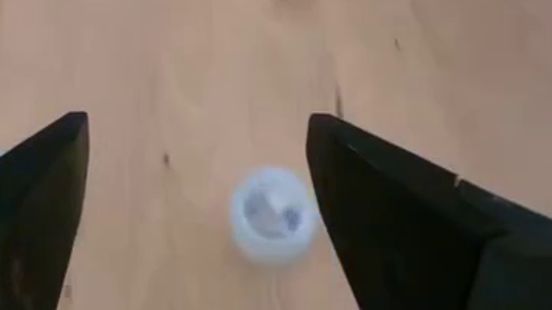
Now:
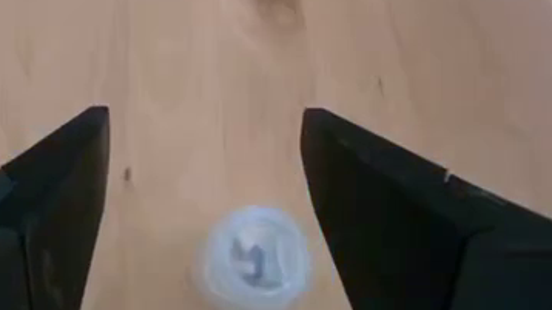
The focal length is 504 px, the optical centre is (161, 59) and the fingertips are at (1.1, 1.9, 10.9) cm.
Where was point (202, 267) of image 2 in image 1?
[233, 230]
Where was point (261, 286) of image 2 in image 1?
[272, 237]
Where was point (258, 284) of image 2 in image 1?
[269, 236]
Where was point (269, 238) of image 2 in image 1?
[275, 194]
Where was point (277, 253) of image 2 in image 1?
[282, 207]
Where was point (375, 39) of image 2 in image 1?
[389, 2]
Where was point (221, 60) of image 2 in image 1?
[240, 45]
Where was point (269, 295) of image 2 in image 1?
[279, 244]
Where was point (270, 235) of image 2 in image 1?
[276, 191]
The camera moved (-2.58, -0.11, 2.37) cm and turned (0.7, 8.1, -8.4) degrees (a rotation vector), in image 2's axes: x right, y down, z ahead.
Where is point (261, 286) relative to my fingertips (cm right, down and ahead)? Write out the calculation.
Same point in image 1: (272, 237)
Lens distortion: small
Without the rotation = (272, 237) rotated by (-0.7, -8.1, 8.4) degrees = (173, 250)
Parallax in x = 173 - 261 = -88 px
Pixels from centre = 173 - 161 = 12 px
Depth = (focal length * move right - pixels from centre * move ahead) / parallax = (504 * (-2.58) - 12 * 2.37) / (-88) = (-1300.32 - 28.44) / (-88) = -1328.76 / (-88) = 15.1 cm
Right of the camera = (x - centre x) * depth / focal length = (261 - 161) * 15.1 / 504 = 3.0 cm
Down from the camera = (y - centre y) * depth / focal length = (286 - 59) * 15.1 / 504 = 6.8 cm
Offset = (right, down, depth) - fingertips = (3.0, 6.8, 15.1) - (1.1, 1.9, 10.9) = (1.9, 4.9, 4.2) cm
Between the fingers? no
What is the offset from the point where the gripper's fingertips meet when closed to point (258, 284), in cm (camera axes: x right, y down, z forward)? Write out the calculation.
Same point in image 1: (269, 236)
Lens distortion: small
Without the rotation = (269, 236) rotated by (-0.7, -8.1, 8.4) degrees = (170, 249)
Parallax in x = 170 - 258 = -88 px
Pixels from centre = 170 - 161 = 9 px
Depth = (focal length * move right - pixels from centre * move ahead) / parallax = (504 * (-2.58) - 9 * 2.37) / (-88) = (-1300.32 - 21.33) / (-88) = -1321.65 / (-88) = 15.0 cm
Right of the camera = (x - centre x) * depth / focal length = (258 - 161) * 15.0 / 504 = 2.9 cm
Down from the camera = (y - centre y) * depth / focal length = (284 - 59) * 15.0 / 504 = 6.7 cm
Offset = (right, down, depth) - fingertips = (2.9, 6.7, 15.0) - (1.1, 1.9, 10.9) = (1.8, 4.8, 4.1) cm
Between the fingers? no
